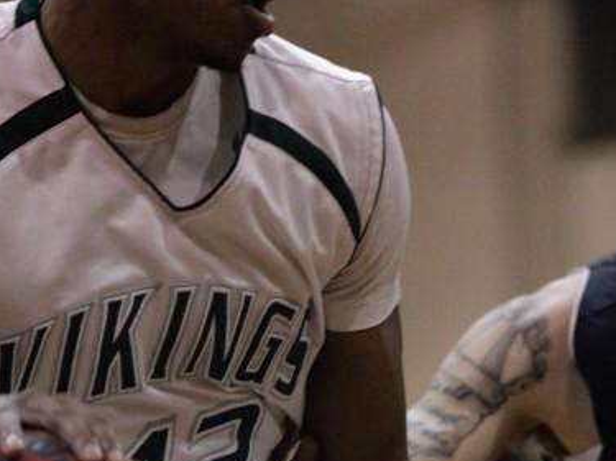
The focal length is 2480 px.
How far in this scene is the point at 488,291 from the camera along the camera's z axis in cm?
2009

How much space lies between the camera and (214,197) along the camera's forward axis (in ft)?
11.3

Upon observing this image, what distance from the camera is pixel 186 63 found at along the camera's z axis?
3.41m

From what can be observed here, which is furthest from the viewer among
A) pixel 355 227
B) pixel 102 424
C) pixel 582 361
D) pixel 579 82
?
pixel 579 82

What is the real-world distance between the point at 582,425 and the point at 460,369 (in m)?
0.25

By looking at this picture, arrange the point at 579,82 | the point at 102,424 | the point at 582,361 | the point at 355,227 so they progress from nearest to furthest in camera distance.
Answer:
the point at 102,424, the point at 355,227, the point at 582,361, the point at 579,82

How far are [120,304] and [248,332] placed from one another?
0.66 feet

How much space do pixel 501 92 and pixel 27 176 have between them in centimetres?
1695

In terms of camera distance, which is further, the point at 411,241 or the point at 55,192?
the point at 411,241

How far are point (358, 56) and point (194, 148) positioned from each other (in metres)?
17.4

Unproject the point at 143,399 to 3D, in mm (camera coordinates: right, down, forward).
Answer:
(-223, 230, 3404)

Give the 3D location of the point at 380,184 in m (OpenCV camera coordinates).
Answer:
(0.10, -0.07, 3.61)

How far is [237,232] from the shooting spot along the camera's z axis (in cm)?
345

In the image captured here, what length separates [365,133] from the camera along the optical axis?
3607 millimetres

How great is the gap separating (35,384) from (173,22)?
52 centimetres

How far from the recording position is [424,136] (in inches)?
810

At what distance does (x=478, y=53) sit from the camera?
66.7 ft

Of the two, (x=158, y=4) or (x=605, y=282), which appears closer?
(x=158, y=4)

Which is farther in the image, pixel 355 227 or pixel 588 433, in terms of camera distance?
pixel 588 433

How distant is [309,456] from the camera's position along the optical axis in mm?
3680

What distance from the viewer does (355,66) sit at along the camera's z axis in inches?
797

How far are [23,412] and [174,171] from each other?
593 mm

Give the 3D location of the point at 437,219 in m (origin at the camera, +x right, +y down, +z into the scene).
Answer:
(1.08, -0.09, 20.60)
